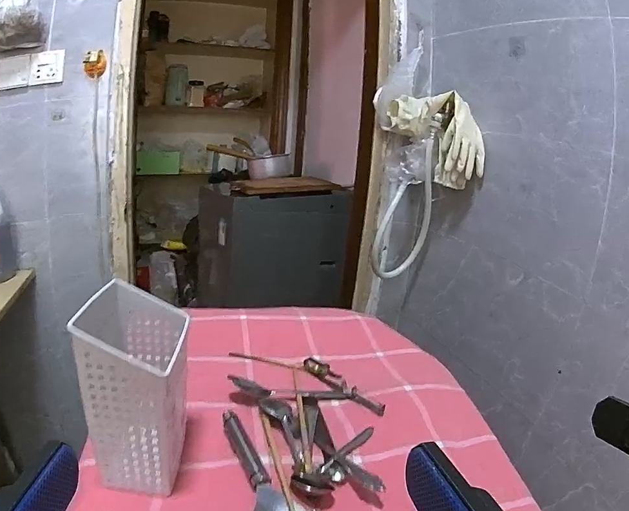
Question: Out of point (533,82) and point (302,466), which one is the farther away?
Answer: point (533,82)

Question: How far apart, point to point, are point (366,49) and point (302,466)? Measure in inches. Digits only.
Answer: 46.8

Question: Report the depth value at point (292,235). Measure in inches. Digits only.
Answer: 58.4

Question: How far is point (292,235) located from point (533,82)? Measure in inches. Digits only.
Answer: 39.4

